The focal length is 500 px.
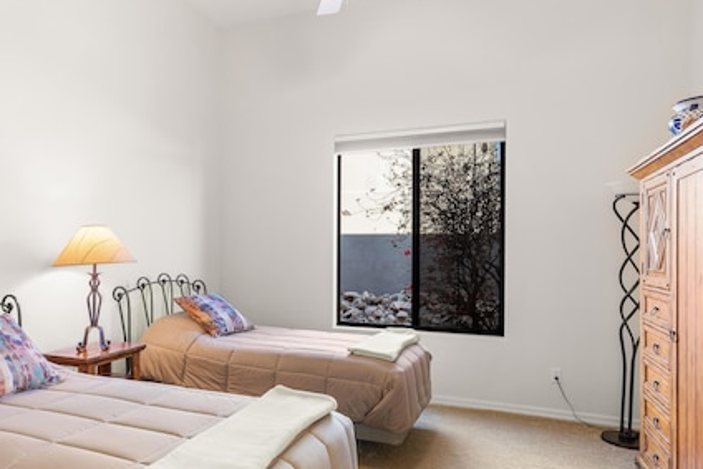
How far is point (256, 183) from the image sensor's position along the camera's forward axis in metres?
4.77

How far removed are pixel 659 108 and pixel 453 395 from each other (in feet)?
8.53

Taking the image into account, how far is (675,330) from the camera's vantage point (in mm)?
2300

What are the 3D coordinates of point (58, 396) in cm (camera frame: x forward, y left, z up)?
(207, 129, -72)

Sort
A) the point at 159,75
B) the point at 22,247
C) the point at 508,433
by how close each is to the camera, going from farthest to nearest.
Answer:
the point at 159,75
the point at 508,433
the point at 22,247

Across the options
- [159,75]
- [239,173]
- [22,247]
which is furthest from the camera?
[239,173]

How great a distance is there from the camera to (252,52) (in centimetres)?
483

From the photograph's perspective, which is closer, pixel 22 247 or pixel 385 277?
pixel 22 247

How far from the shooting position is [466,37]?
4162 millimetres

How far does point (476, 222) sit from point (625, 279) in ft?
4.01

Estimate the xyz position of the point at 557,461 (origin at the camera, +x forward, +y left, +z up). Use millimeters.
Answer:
(3006, -1248, -1387)

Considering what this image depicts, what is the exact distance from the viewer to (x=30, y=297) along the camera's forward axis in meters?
2.89

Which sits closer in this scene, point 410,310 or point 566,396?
point 566,396

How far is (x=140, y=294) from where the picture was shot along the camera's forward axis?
3.75m

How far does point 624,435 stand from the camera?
3.39 m

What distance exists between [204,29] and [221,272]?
2306 mm

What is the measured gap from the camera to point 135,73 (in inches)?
150

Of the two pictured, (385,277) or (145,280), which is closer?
(145,280)

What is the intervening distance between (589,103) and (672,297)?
197cm

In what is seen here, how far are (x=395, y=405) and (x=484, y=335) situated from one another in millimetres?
1537

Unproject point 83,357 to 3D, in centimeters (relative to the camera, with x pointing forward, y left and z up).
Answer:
(276, 156, -72)

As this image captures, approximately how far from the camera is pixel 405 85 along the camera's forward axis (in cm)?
432

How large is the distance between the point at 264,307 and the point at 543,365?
2476mm
